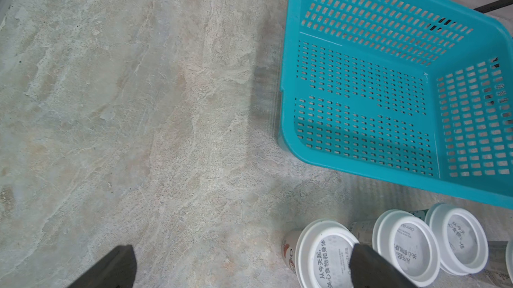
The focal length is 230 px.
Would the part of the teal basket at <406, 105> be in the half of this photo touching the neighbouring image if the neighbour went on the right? yes
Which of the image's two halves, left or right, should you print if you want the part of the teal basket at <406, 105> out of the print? left
